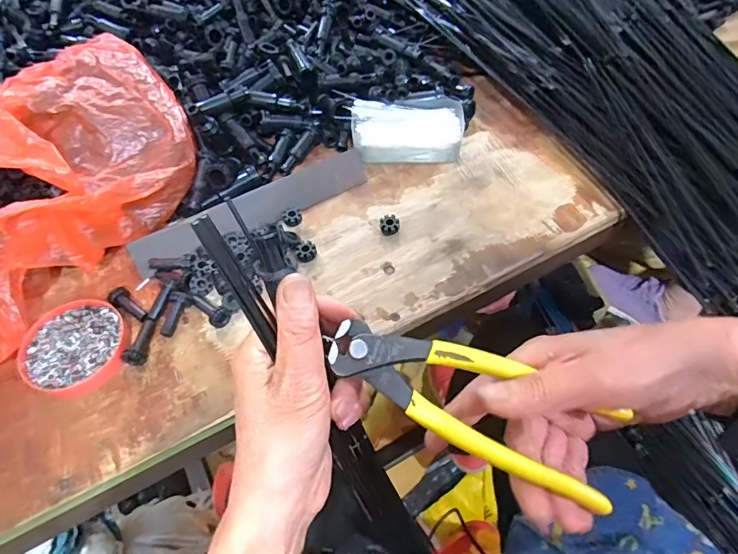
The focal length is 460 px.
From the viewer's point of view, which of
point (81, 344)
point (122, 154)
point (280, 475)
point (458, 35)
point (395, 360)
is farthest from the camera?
point (458, 35)

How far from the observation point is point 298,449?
22.4cm

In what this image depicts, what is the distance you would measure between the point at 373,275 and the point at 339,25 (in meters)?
0.357

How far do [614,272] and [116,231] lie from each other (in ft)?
3.363

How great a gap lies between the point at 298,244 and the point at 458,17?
0.382m

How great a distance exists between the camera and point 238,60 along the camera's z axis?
517 millimetres

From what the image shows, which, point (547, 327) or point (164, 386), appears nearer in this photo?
point (164, 386)

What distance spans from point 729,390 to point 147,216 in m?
0.460

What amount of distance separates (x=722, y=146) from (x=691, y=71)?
10.9cm

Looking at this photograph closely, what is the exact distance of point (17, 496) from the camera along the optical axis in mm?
329

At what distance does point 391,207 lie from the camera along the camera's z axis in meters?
0.467

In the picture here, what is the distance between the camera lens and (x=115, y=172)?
1.412 feet

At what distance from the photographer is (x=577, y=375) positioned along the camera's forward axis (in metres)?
0.231

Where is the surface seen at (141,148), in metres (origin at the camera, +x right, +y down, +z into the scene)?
(-0.219, -0.124, 0.443)

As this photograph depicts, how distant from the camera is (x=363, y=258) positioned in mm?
438

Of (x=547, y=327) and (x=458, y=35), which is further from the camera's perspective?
(x=547, y=327)

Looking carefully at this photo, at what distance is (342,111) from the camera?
19.65 inches

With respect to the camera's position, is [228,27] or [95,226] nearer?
[95,226]

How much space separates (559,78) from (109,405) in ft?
1.802

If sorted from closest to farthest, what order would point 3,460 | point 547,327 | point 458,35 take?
point 3,460
point 458,35
point 547,327

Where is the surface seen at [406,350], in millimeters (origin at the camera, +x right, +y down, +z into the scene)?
(20, 40, 249)

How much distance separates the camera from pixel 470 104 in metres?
0.534

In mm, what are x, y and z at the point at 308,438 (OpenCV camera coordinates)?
(-30, 80, 227)
